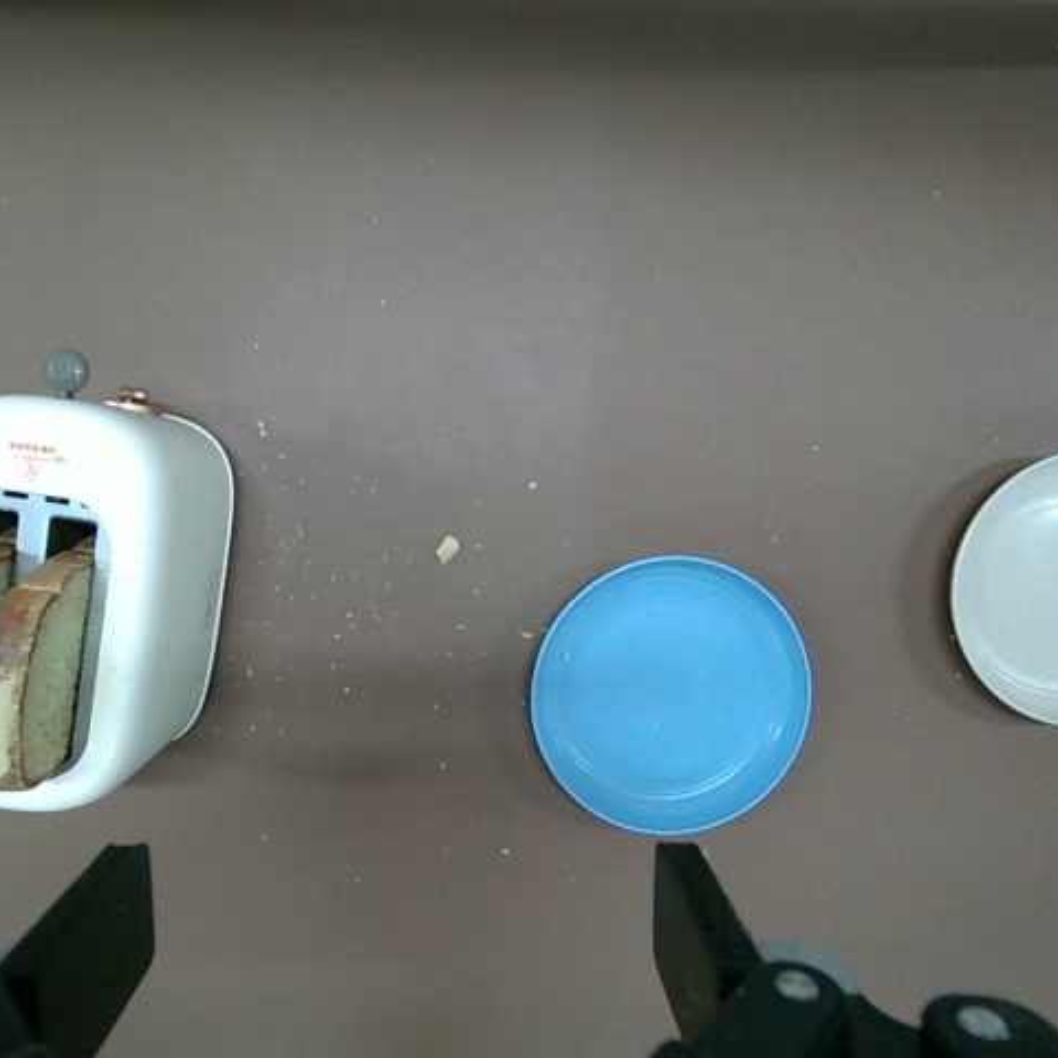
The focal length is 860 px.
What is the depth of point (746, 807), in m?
0.601
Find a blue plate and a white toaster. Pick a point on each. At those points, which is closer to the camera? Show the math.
Blue plate: pixel (668, 684), depth ≈ 61.2 cm
White toaster: pixel (122, 472), depth ≈ 44.2 cm
Depths: 44.2 < 61.2
Closer to the camera: white toaster
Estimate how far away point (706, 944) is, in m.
0.115
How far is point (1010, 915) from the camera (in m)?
0.635
